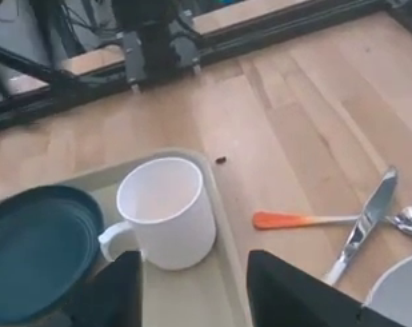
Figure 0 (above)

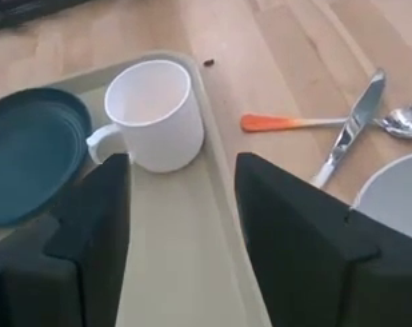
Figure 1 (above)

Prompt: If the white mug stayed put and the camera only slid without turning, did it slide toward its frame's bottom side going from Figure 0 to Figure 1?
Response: Yes.

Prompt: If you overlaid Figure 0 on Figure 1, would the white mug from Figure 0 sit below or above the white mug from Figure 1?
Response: Below.

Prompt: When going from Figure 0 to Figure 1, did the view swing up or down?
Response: Down.

